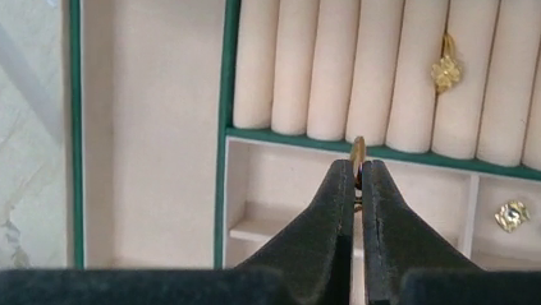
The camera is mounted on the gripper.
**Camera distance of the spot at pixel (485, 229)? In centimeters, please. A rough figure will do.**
21 centimeters

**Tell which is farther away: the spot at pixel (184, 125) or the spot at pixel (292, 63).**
the spot at pixel (184, 125)

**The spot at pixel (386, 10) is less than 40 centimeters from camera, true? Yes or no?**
yes

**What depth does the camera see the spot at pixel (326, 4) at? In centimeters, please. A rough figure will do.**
20 centimeters

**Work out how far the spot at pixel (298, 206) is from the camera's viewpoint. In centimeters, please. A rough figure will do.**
24 centimeters

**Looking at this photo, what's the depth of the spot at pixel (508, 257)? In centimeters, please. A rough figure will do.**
21 centimeters

